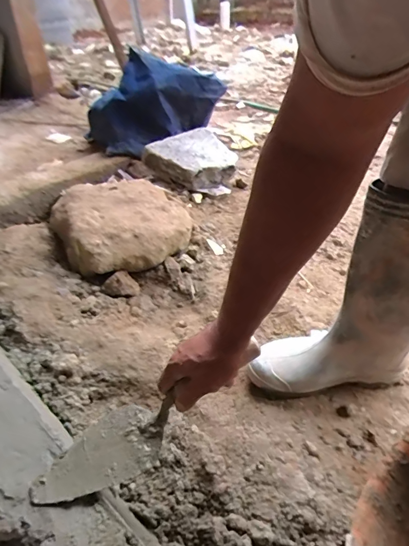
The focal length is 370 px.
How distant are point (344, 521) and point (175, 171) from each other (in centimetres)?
89.2

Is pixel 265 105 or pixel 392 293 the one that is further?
pixel 265 105

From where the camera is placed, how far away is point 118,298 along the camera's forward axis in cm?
79.9

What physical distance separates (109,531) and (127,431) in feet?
0.36

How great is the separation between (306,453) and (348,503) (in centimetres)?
8.1

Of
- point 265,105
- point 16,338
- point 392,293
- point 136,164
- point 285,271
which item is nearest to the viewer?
point 285,271

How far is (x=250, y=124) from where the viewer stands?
1650mm

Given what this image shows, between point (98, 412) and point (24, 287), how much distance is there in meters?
0.34

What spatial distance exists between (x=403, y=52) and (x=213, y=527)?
1.828 ft

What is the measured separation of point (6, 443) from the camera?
49.0cm

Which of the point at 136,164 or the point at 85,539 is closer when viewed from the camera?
the point at 85,539

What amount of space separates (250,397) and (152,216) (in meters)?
0.47

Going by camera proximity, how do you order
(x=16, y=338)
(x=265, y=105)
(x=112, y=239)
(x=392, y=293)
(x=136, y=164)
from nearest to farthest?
(x=392, y=293), (x=16, y=338), (x=112, y=239), (x=136, y=164), (x=265, y=105)

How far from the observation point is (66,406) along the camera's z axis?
2.018 ft

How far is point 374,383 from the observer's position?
0.65 metres

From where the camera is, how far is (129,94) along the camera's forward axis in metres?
1.18

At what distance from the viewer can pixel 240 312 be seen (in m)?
0.41

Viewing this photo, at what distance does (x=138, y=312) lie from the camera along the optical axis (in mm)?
792

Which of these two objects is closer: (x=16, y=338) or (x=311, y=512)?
(x=311, y=512)

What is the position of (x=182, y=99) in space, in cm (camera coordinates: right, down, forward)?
(-6.9, -54.9, 117.9)

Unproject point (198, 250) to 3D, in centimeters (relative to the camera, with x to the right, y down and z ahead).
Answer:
(-1.4, -5.3, 88.8)

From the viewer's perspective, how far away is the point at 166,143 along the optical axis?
3.629ft

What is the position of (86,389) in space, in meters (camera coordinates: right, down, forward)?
(-0.205, 0.203, 0.650)
